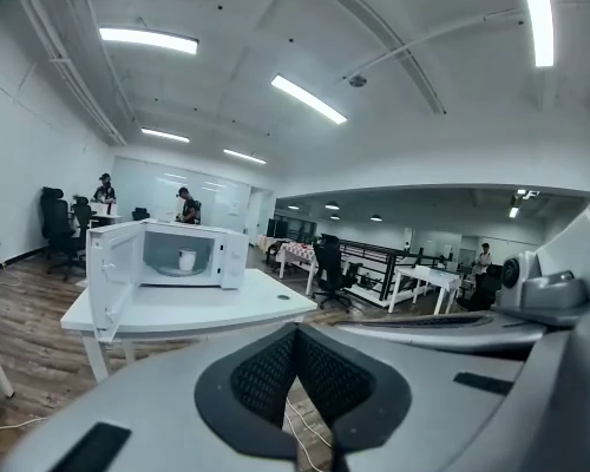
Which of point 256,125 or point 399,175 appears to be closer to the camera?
point 399,175

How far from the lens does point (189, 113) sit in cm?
380.8

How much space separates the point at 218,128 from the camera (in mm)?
4282

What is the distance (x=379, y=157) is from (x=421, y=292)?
3.384 m

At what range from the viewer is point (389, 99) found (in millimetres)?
2403

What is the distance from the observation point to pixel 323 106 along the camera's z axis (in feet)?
6.873

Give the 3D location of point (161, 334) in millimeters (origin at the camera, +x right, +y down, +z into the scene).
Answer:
(-383, 281, 400)

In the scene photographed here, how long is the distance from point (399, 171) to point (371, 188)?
24.73 inches

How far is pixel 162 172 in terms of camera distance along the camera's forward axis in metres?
4.520

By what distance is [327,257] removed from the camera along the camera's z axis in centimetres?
235.7

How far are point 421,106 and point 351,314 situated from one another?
3.575 meters

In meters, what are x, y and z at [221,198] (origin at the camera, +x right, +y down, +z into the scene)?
(-2.390, -1.210, 5.480)

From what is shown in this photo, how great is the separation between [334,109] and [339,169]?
1.821 m

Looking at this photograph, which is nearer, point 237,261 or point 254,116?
point 237,261

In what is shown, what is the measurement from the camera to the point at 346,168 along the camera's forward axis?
3.710m

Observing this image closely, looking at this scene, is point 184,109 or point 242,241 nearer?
point 242,241

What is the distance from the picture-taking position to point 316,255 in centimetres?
253.1

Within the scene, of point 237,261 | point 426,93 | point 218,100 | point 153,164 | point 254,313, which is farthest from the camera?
point 153,164

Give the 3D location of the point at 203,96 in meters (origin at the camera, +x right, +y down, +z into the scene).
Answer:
(-2.140, -3.281, 3.275)

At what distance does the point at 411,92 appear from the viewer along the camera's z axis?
80.63 inches

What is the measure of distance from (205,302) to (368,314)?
2.523 m

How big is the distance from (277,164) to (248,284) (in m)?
6.131

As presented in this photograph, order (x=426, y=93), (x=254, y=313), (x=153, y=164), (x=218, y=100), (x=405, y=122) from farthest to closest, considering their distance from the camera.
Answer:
(x=153, y=164) > (x=218, y=100) > (x=405, y=122) > (x=426, y=93) > (x=254, y=313)
